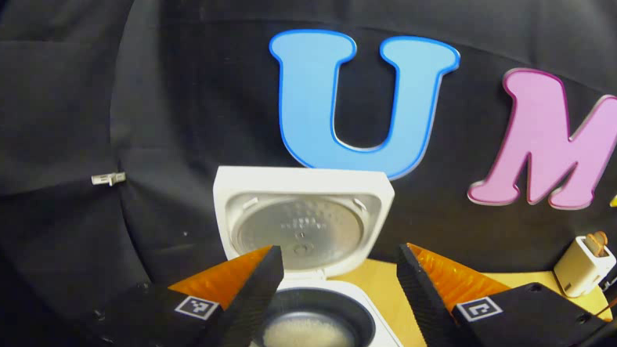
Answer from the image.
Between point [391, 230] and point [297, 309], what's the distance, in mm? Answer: 293
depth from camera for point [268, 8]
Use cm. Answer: 37.6
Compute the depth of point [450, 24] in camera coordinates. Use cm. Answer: 28.1
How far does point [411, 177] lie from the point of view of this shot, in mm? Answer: 450
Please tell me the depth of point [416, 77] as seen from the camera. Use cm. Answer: 34.9
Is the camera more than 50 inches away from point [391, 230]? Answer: Nope.
